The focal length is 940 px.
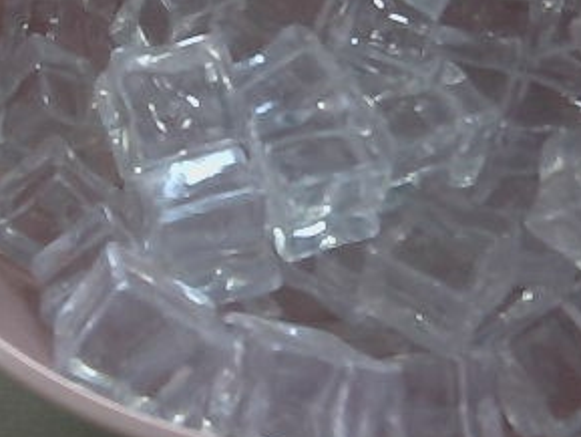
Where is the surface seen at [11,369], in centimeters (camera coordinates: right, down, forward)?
(-3.8, 2.1, 12.8)

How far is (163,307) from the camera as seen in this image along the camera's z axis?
0.527ft

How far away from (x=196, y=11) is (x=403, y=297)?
81mm

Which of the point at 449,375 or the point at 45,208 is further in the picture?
the point at 45,208

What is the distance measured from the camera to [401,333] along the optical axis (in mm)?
173

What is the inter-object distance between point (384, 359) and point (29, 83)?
0.349ft

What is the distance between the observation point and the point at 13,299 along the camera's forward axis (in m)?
0.179

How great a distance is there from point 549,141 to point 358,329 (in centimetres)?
5.0

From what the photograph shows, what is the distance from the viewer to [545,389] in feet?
0.536

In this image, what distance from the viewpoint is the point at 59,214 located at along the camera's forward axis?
0.629 ft

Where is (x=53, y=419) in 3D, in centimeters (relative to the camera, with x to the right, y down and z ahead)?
(-5.6, 4.8, 22.3)

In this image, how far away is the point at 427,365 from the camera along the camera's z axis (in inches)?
6.29

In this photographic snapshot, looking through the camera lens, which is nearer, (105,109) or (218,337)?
(218,337)

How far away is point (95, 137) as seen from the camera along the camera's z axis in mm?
207

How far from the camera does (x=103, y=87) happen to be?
0.197 meters

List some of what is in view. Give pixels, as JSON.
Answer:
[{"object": "ice", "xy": [342, 182]}]

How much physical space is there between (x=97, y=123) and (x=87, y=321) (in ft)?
0.208

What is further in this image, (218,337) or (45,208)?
(45,208)
